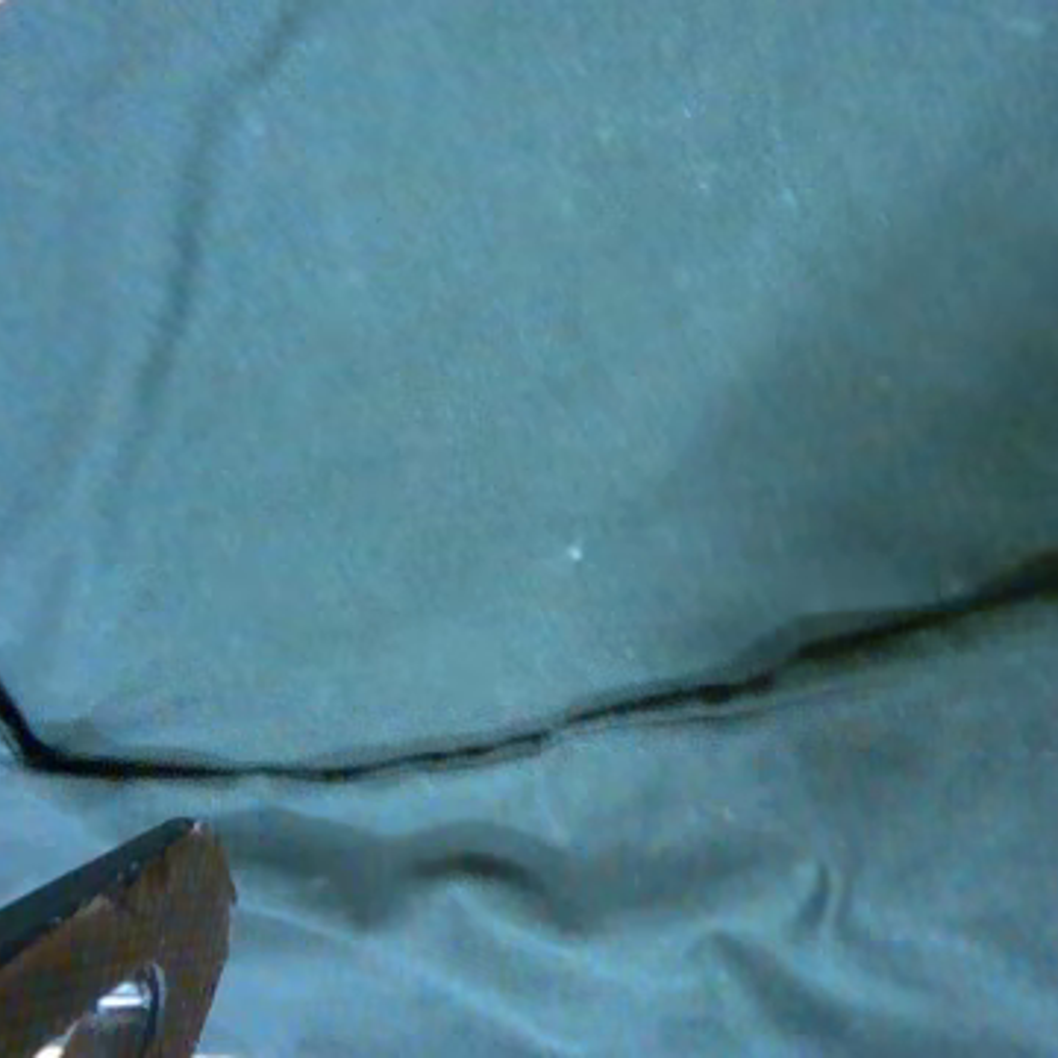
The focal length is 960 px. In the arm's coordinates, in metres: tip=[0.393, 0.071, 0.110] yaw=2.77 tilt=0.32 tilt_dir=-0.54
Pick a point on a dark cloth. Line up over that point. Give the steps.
Dark cloth: pixel (645, 459)
Going straight down, the gripper lands at: (850, 497)
Gap right in the image ≈ -0.046 m
Gap up in the image ≈ 0.003 m
Image right, in the arm's axes = (cos(yaw), sin(yaw)) = (cos(2.77), sin(2.77)) = (-0.932, 0.363)
Image up, in the arm's axes = (-sin(yaw), cos(yaw)) = (-0.363, -0.932)
Move = gap right · image right + gap up · image up = -0.046 · (-0.932, 0.363) + 0.003 · (-0.363, -0.932) = (0.042, -0.019) m
Target = tip + move = (0.393, 0.071) + (0.042, -0.019) = (0.435, 0.052) m
Distance to move = √(0.042² + (-0.019)²) = 0.046 m
Already lined up (within 0.02 m)? 0.046 ≥ 0.02, so no
